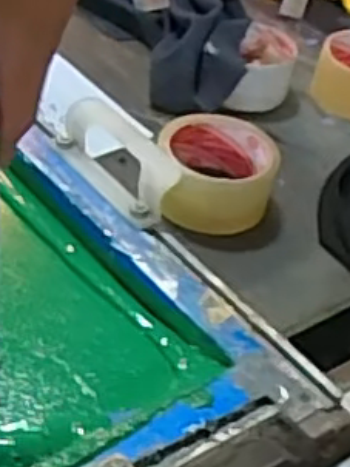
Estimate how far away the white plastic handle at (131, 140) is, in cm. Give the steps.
Edges: (65, 114), (162, 201)
Physical size ≈ 9.5 cm
Size in pixels = √((162 - 65)² + (201 - 114)²) = 130 px
Focal length ≈ 880 px
Distance from the camera = focal length × physical size / size in pixels = 880 × 9.5 / 130 = 64.3 cm
